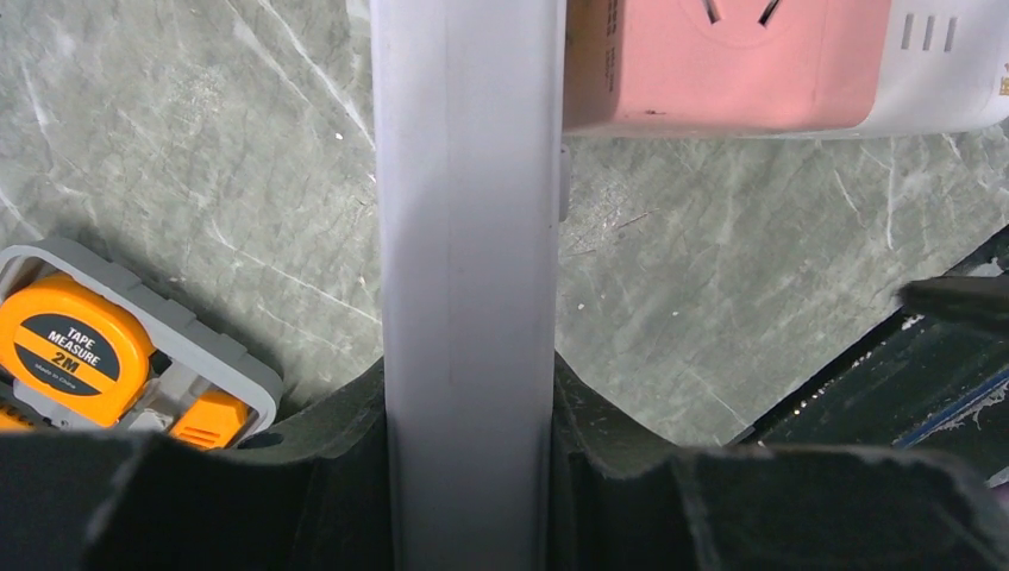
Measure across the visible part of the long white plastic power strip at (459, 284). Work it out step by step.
Physical size ≈ 2.9 cm
Edge pixels: (383, 284), (556, 284)
Size in the image = 556 - 383 = 173 px
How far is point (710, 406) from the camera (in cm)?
26.2
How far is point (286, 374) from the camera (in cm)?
24.8
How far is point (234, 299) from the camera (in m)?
0.231
